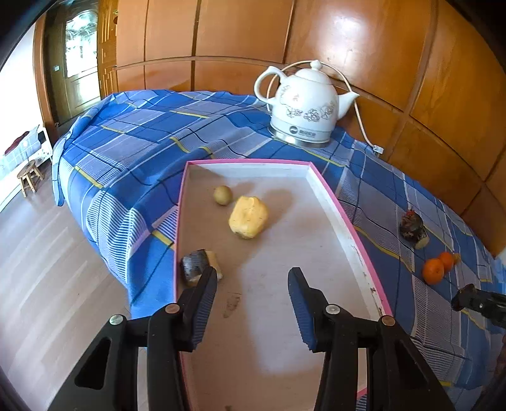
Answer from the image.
### If a laser pointer held at the white electric kettle at x=304, y=107 put its dot on the small round tan fruit at x=223, y=194, in which direction across the image was it shining, right or left?
A: left B: right
A

### Slicing the image top to bottom at a point between the white electric kettle at x=304, y=107 and the small round tan fruit at x=223, y=194, would the white electric kettle at x=304, y=107 be in the left or right half?
A: right B: left
A

### If the arm drove the camera straight at either of the yellow fruit chunk at x=249, y=217 or the white electric kettle at x=304, y=107 at the same speed, which would leave more time to stop before impact?
A: the white electric kettle B: the yellow fruit chunk
A

